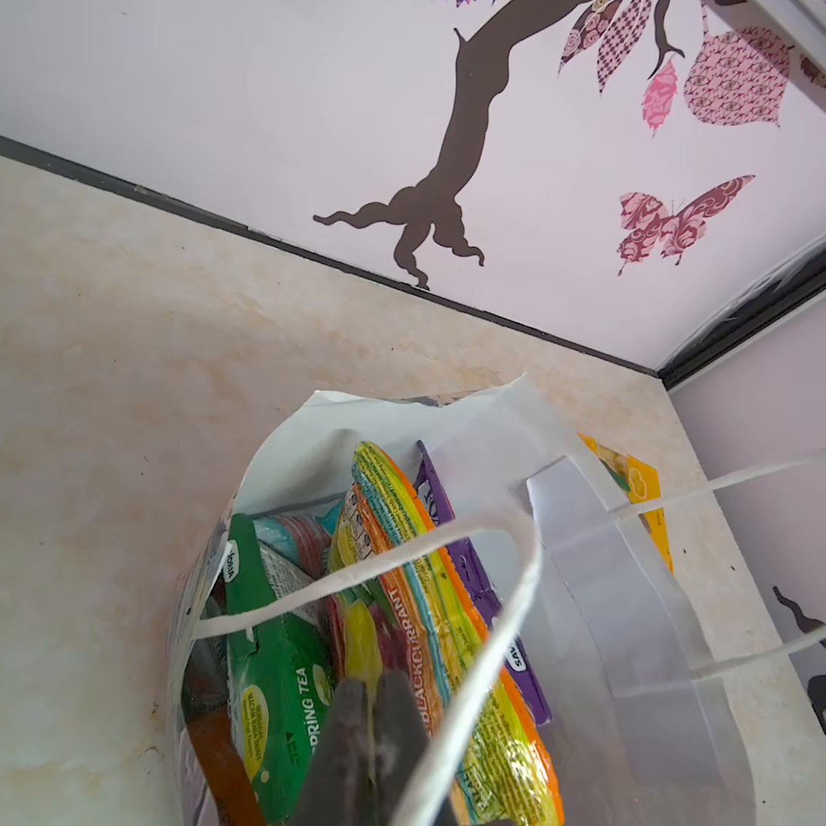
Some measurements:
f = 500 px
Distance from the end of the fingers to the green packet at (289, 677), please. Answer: It measures 124 mm.
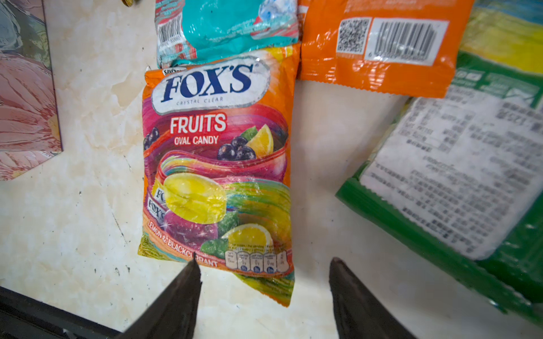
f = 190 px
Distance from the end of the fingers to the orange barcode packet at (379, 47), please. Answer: It measures 123 mm.
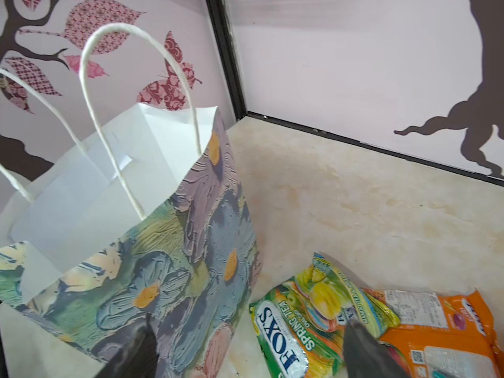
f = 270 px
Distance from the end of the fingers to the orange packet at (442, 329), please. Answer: It measures 309 mm.
